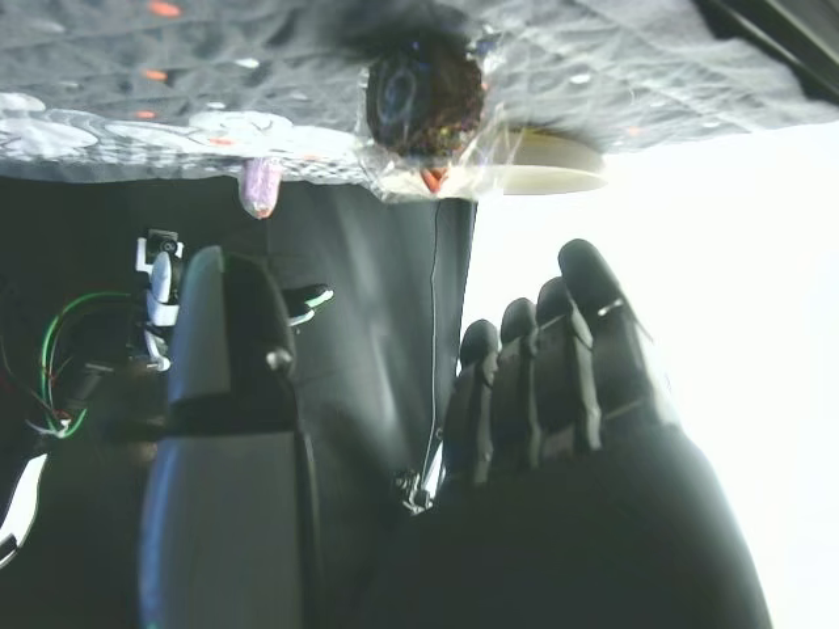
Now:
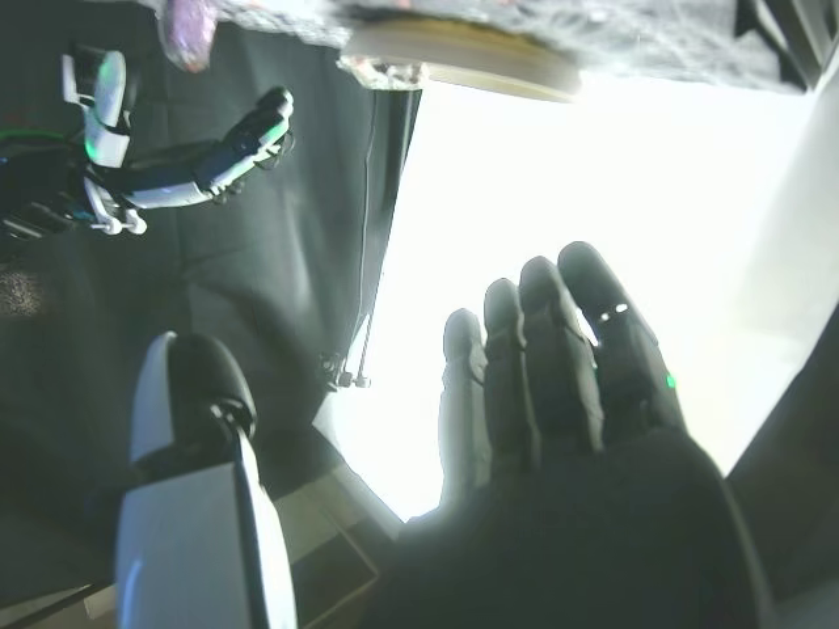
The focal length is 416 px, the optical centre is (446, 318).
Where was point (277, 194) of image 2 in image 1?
[364, 327]
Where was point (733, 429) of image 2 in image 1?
out of view
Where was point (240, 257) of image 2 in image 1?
[327, 384]
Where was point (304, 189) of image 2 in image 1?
[383, 316]
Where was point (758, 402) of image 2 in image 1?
out of view
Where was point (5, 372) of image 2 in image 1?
[124, 501]
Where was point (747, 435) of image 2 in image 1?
out of view
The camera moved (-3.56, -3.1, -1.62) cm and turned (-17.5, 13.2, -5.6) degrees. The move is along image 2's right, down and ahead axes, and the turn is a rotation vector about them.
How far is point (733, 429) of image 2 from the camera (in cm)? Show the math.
Match in image 1: out of view, so can't triangulate
Estimated depth ≈ 36.3 cm
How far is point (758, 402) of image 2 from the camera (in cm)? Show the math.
Match in image 1: out of view, so can't triangulate
Estimated depth ≈ 34.8 cm
